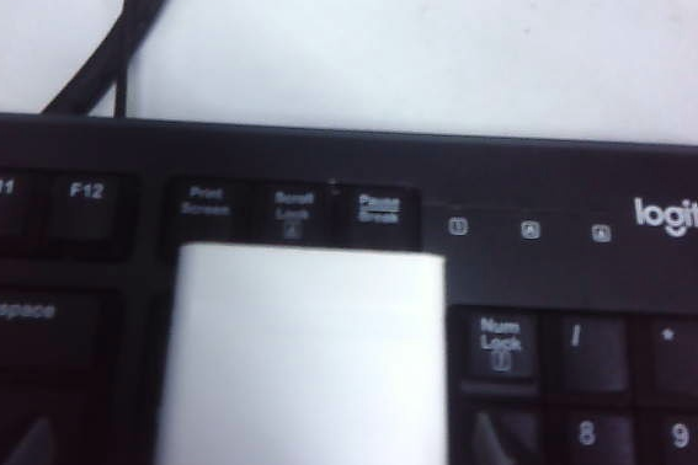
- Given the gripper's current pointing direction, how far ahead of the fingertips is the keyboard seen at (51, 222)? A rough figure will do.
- approximately 3 cm
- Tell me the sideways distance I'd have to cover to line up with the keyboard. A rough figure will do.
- left 5 cm
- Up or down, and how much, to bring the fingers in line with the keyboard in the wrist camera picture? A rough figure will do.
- up 2 cm
